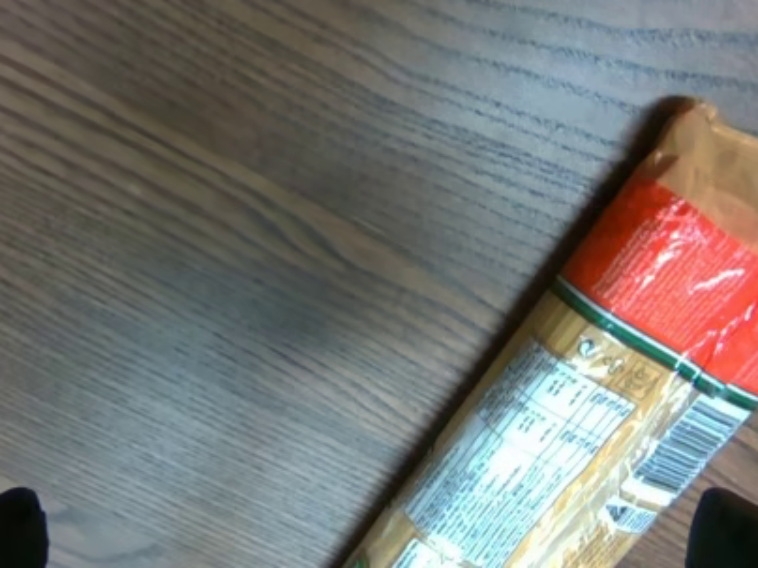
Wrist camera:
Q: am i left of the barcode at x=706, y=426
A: Yes.
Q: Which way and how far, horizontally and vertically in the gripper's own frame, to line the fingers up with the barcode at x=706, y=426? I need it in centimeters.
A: You'd move 11.7 cm right and 5.2 cm down.
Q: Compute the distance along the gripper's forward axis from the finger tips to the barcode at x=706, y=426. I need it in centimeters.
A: It's 9.3 cm.
